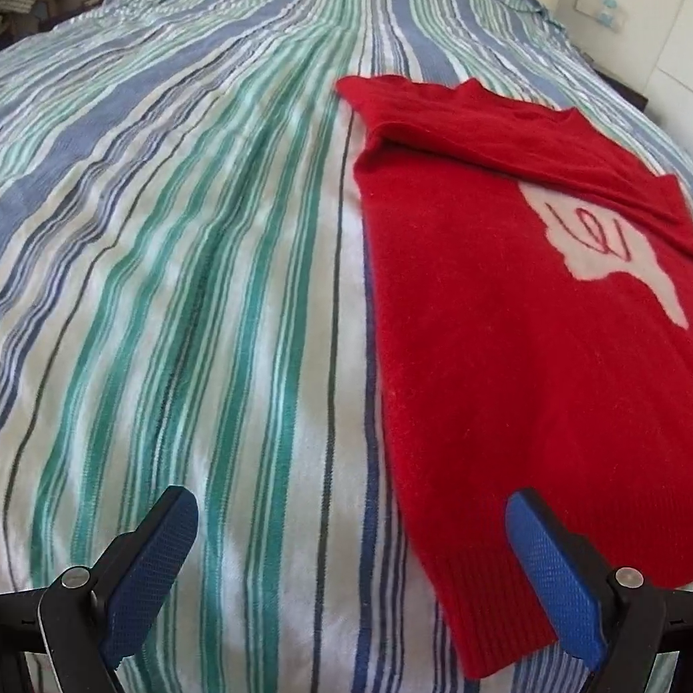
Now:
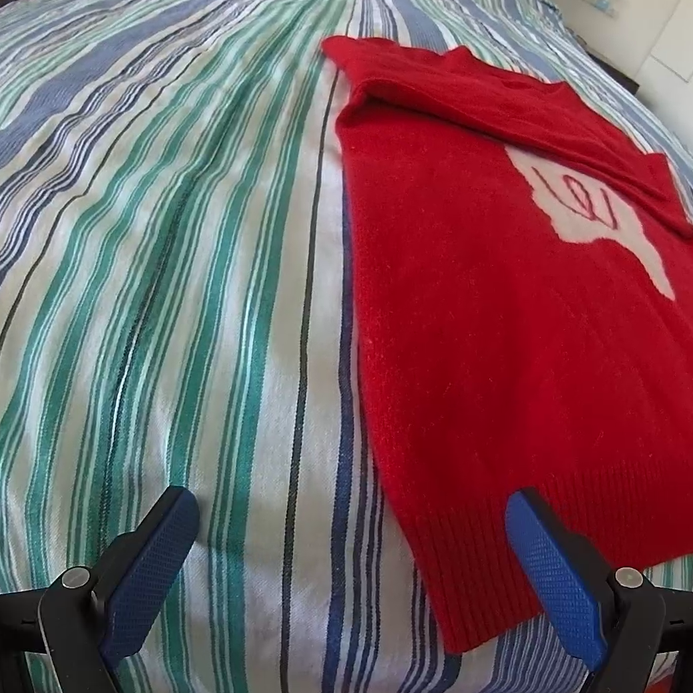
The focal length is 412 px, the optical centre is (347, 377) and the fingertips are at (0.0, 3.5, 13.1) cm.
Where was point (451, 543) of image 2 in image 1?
[470, 578]
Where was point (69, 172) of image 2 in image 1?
[97, 223]
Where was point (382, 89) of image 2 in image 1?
[398, 133]
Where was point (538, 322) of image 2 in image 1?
[553, 364]
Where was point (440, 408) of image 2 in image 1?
[459, 454]
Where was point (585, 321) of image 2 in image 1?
[599, 359]
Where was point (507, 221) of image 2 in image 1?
[523, 263]
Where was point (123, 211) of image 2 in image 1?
[153, 264]
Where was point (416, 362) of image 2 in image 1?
[437, 410]
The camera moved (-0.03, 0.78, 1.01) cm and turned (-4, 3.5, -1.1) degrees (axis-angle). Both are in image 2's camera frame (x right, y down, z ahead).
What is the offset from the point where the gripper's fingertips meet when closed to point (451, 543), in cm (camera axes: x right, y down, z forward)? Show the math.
Match in image 1: (470, 578)
Lens distortion: too large to triangulate
Estimated depth ≈ 11.9 cm
Right of the camera ≈ 3.3 cm
Down from the camera ≈ 5.2 cm
Offset = (right, down, depth) - fingertips = (3.3, 5.2, 11.9) - (0.0, 3.5, 13.1) = (3.3, 1.7, -1.2) cm
Between the fingers? maybe
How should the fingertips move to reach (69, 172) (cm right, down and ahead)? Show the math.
Match in image 1: (97, 223)
Lens distortion: too large to triangulate
Estimated depth ≈ 16.2 cm
Right of the camera ≈ -14.8 cm
Down from the camera ≈ -10.9 cm
Offset = (right, down, depth) - fingertips = (-14.8, -10.9, 16.2) - (0.0, 3.5, 13.1) = (-14.8, -14.4, 3.1) cm
Between the fingers? no
